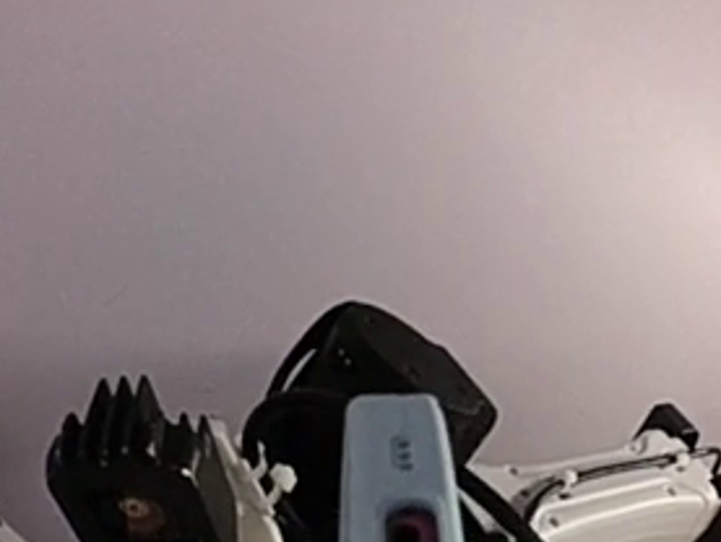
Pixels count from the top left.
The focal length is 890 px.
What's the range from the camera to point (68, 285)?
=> 69.3 cm
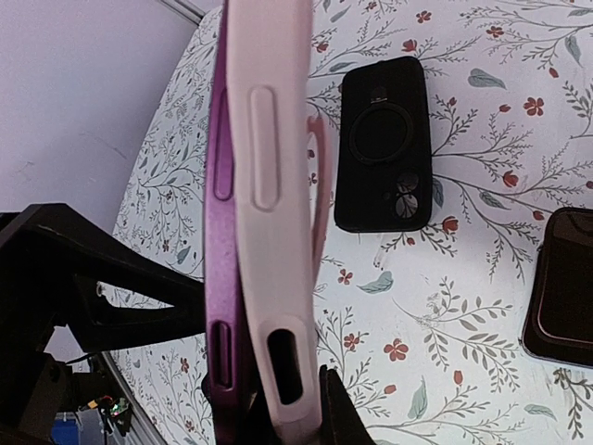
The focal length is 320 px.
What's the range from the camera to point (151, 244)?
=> 43.8 cm
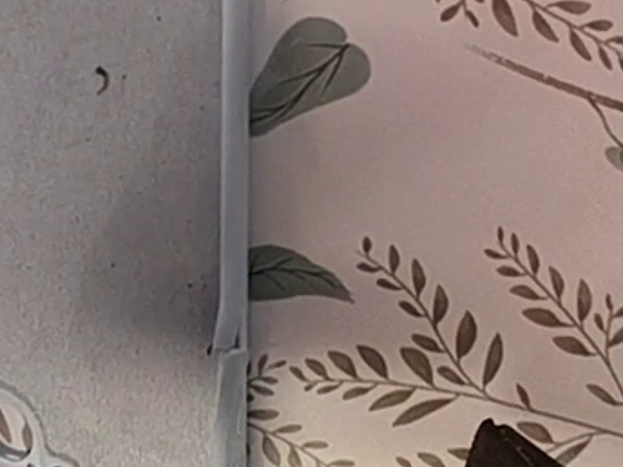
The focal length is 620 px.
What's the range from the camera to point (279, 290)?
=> 12.2 cm
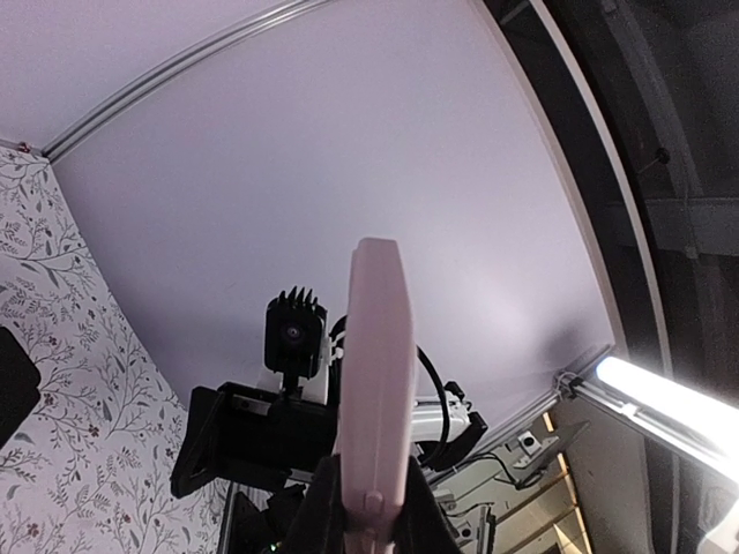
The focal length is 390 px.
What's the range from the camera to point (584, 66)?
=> 173.4 cm
